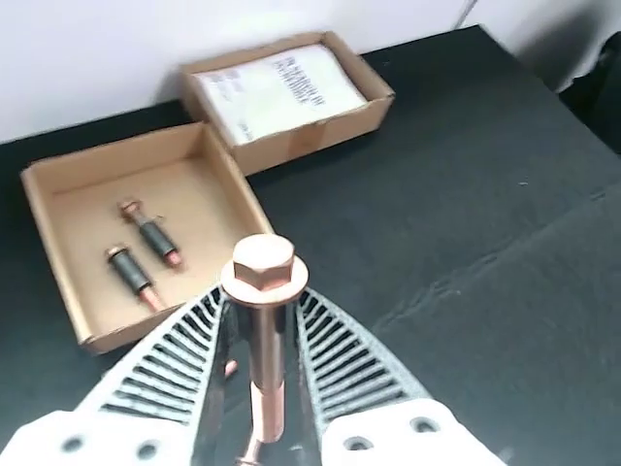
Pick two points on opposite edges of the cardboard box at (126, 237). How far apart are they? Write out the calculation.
Actual size ~ 16.4 cm
Edges: (51, 264), (252, 192)
Size in the image = sqrt((252 - 51)**2 + (264 - 192)**2) = 214 px
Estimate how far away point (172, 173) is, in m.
0.414
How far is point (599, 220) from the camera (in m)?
0.523
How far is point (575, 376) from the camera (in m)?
0.406
